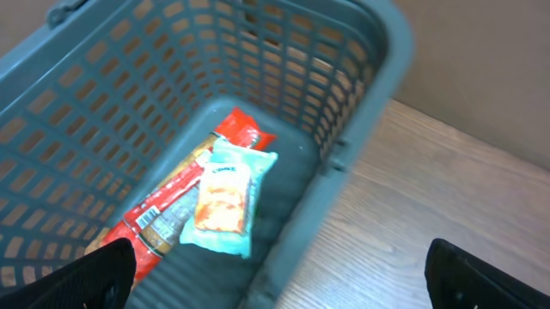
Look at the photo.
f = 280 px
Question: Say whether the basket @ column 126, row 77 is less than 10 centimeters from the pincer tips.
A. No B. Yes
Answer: A.

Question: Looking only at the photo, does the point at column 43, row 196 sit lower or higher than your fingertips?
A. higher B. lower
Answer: A.

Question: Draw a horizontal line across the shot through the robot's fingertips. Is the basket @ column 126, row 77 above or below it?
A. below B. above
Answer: B.

